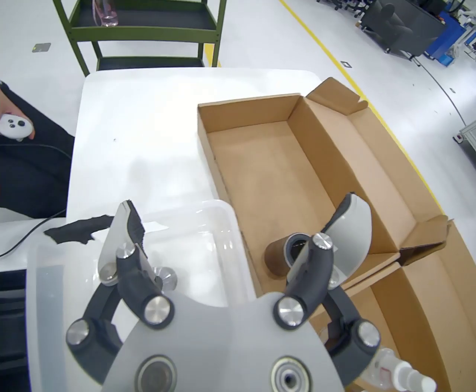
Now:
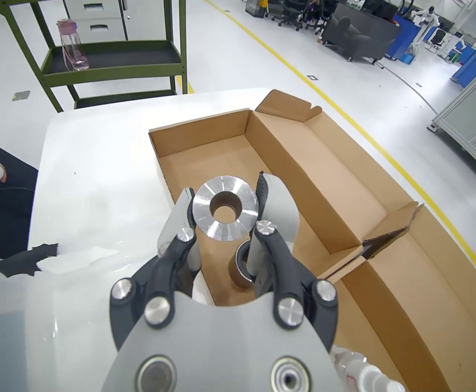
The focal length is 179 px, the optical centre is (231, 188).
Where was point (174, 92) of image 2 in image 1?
[201, 62]
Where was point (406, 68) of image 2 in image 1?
[443, 70]
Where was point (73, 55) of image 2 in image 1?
[103, 8]
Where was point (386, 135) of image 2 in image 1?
[411, 139]
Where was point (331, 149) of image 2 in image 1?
[370, 148]
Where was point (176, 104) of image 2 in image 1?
[217, 77]
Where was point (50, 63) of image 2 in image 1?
[78, 15]
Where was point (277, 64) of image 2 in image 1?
[310, 43]
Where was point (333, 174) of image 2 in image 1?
[373, 176]
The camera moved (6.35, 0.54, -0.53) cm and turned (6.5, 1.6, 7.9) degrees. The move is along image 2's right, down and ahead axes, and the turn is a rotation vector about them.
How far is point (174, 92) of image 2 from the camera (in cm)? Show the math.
Match in image 1: (201, 62)
Lens distortion: small
Without the rotation = (201, 62) rotated by (-6.5, -1.6, -7.9) degrees = (183, 95)
Parallax in x = 183 - 174 = 9 px, too small to triangulate
Depth ≈ 127.7 cm
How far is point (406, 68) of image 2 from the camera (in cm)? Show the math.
Match in image 1: (443, 70)
Lens distortion: too large to triangulate
Depth ≈ 292.7 cm
